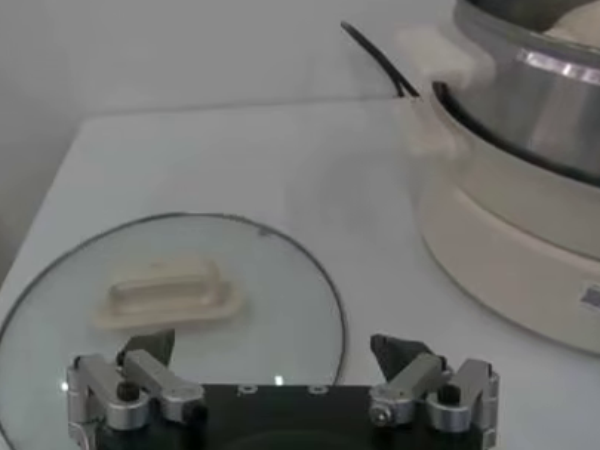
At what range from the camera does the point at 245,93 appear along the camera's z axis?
67.4 centimetres

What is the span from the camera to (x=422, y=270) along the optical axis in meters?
0.460

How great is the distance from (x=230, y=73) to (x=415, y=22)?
9.76 inches

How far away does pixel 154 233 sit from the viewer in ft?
1.550

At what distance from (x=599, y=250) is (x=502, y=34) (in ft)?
0.509

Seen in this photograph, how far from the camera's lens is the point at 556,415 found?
35.7cm

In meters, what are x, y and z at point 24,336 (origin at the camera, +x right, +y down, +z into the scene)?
(-0.225, 0.091, 0.374)

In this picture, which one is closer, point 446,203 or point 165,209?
point 446,203

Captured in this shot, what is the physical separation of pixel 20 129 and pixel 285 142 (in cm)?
38.2

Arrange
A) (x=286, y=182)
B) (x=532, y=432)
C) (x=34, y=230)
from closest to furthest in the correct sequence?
(x=532, y=432)
(x=34, y=230)
(x=286, y=182)

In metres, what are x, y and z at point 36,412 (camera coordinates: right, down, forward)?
(-0.188, 0.133, 0.327)

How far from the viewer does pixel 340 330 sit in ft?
1.307

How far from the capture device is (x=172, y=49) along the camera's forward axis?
0.620 meters

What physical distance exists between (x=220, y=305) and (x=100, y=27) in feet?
1.392

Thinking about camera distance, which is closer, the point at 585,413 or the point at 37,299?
the point at 585,413

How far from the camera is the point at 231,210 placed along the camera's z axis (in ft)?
1.688

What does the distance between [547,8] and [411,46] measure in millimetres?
173

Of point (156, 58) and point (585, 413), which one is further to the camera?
point (156, 58)

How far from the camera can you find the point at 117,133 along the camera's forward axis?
62.6 cm

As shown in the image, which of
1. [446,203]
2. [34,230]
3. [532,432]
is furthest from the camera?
[34,230]

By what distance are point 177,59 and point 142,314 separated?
1.295ft

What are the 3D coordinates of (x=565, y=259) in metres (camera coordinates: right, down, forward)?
(0.182, 0.024, 0.356)

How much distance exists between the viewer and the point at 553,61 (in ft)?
0.981
